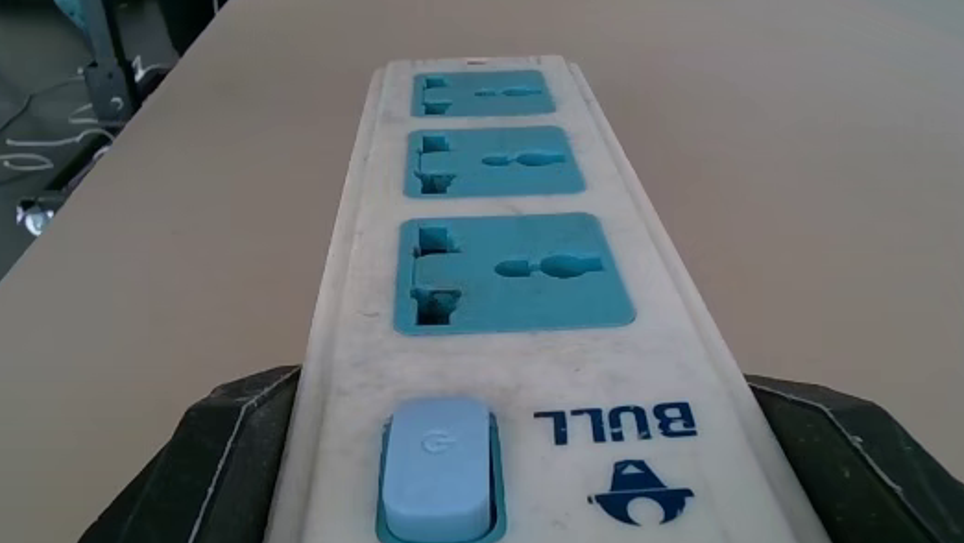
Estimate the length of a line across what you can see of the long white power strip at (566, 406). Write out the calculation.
Real span ≈ 5.8 cm
Endpoints: (309, 349), (781, 455)
Apparent span = √((781 − 309)² + (455 − 349)²) = 484 px
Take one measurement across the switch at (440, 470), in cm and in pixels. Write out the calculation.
Real span ≈ 1.0 cm
Endpoints: (385, 470), (490, 470)
Apparent span = 490 − 385 = 105 px
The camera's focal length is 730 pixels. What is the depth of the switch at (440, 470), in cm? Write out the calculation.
Depth = focal length × real span / apparent span = 730 × 1.0 / 105 = 7.0 cm
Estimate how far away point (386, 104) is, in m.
0.173
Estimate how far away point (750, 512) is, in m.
0.070
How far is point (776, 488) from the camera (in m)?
0.073
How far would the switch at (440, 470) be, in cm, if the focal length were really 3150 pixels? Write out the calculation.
Depth = focal length × real span / apparent span = 3150 × 1.0 / 105 = 30.0 cm
